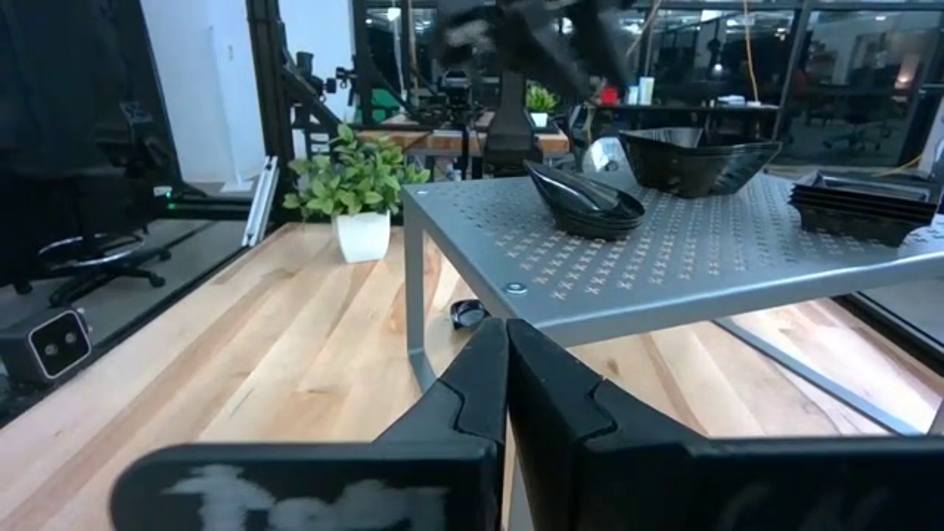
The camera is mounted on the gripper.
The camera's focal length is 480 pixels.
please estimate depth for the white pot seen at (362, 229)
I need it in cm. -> 57.7 cm
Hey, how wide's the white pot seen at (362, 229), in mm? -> 62 mm
